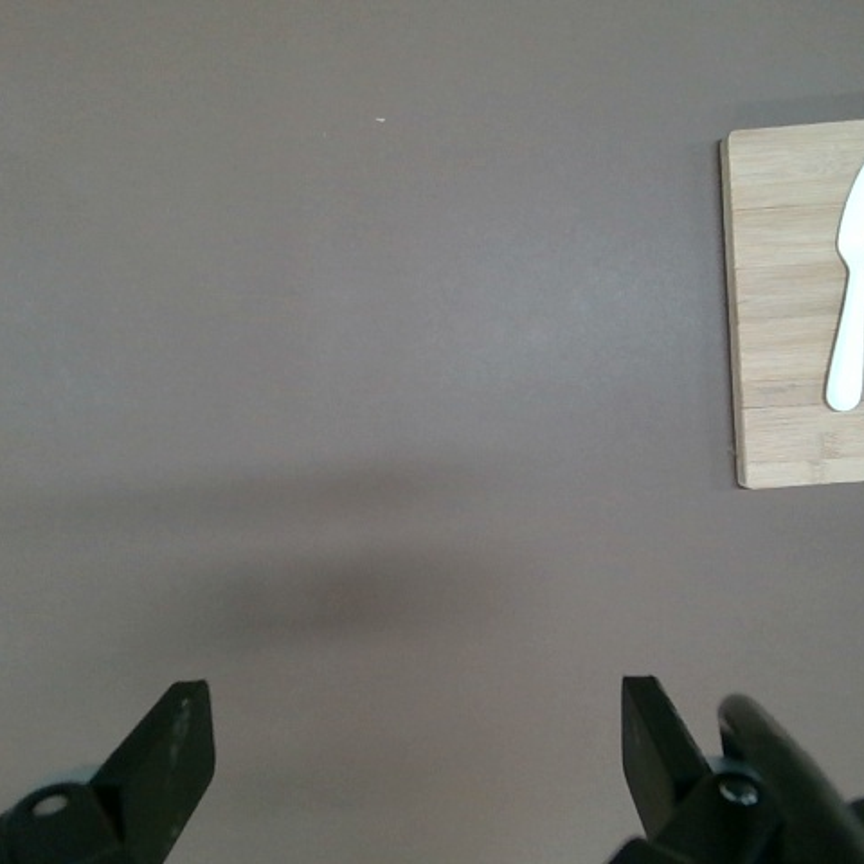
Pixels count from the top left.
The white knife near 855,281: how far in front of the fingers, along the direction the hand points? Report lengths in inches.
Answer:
12 in
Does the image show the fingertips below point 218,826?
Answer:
no
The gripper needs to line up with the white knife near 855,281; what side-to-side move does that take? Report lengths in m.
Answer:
0.27 m to the right
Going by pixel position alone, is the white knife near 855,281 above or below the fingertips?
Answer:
above
